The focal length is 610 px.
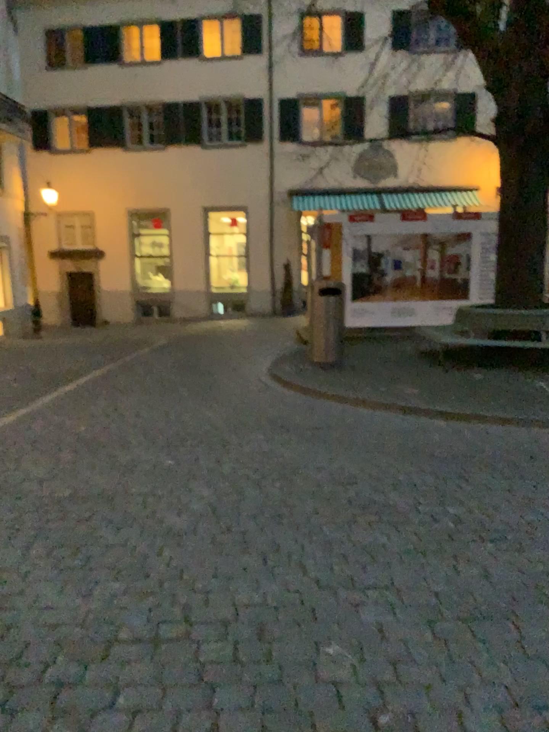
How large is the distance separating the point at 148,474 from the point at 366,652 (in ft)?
7.77

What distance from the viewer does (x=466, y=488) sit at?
3.91m

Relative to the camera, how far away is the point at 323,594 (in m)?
2.66

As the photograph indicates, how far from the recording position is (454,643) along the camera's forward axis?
2.31 m

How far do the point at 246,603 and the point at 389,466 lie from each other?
2.03m

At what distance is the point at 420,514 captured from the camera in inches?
139

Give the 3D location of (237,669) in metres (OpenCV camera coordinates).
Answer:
(-0.13, 1.10, 2.17)

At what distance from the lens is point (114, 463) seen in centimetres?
452

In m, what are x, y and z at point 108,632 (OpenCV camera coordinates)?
(-0.65, 1.08, 2.42)

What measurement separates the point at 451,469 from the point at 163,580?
2.30 meters

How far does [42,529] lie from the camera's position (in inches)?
135

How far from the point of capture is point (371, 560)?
9.75 feet

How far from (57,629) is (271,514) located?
4.63 feet

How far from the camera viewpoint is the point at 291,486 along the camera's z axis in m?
4.03

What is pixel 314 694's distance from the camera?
80.0 inches

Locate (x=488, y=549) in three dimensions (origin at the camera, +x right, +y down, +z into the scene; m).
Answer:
(1.08, 0.96, 3.08)
